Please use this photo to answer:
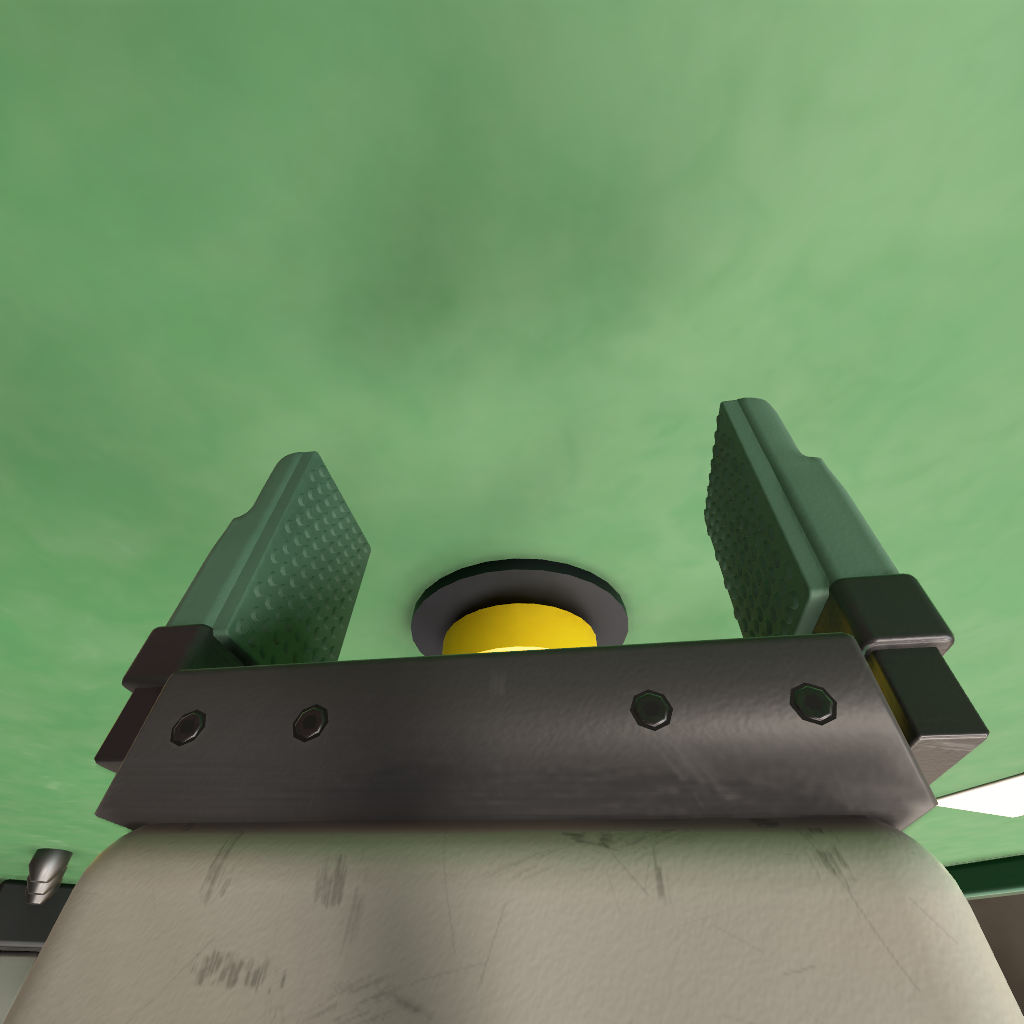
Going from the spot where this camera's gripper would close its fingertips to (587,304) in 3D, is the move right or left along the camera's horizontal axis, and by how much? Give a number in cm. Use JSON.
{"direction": "right", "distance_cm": 2.6}

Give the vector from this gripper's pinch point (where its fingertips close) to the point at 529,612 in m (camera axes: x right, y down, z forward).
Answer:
(0.008, 0.065, 0.161)

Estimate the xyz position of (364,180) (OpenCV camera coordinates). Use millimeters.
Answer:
(-46, -103, 157)

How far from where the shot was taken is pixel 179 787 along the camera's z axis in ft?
0.205

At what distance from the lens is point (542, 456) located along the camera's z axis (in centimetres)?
23.7

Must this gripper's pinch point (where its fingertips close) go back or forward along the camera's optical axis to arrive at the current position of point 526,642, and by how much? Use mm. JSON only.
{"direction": "forward", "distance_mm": 147}

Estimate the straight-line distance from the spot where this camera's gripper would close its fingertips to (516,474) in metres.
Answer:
0.115

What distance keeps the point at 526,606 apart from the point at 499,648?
0.030 m

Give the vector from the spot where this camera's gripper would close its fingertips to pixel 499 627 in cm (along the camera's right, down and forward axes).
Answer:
(-0.9, 7.2, 15.5)

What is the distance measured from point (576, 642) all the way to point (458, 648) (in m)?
0.068

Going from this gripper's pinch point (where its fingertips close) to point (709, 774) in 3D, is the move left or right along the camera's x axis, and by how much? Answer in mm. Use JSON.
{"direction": "right", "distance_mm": 19}

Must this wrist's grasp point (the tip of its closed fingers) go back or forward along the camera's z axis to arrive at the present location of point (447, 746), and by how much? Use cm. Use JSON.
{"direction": "back", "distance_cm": 7.1}

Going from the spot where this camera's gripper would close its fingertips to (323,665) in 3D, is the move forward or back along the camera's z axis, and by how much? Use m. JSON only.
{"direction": "back", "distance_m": 0.060}

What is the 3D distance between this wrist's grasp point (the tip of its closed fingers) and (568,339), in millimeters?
90

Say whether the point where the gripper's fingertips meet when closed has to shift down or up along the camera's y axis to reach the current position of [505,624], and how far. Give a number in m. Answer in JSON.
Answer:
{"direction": "down", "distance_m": 0.071}

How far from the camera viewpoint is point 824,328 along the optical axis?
0.193 meters

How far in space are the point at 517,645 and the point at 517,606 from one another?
0.025m

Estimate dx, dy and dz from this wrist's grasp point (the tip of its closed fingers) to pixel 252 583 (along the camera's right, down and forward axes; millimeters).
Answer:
(-52, 21, -35)

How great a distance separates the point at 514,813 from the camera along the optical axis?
2.16 inches

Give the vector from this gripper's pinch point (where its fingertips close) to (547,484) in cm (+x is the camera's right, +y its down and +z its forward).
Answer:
(1.6, -0.7, 11.9)
